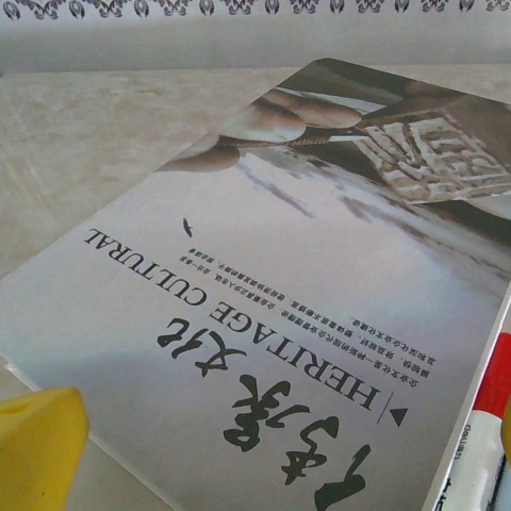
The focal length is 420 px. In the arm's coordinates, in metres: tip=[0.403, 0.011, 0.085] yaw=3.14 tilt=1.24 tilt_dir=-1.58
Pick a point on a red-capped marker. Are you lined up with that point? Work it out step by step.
Red-capped marker: at (501, 373)
Spot straight below the gripper: (291, 464)
Gap right in the image ≈ 0.082 m
Gap up in the image ≈ 0.041 m
Image right, in the arm's axes = (cos(yaw), sin(yaw)) = (cos(3.14), sin(3.14)) = (-1.000, 0.002)
Image up, in the arm's axes = (-sin(yaw), cos(yaw)) = (-0.002, -1.000)
Move = gap right × image right + gap up × image up = 0.082 × (-1.000, 0.002) + 0.041 × (-0.002, -1.000) = (-0.082, -0.041) m
New position = tip + move = (0.403, 0.011) + (-0.082, -0.041) = (0.321, -0.030) m
Distance to move = √((-0.082)² + (-0.041)²) = 0.092 m
Lined up (within 0.02 m)? 0.092 ≥ 0.02, so no
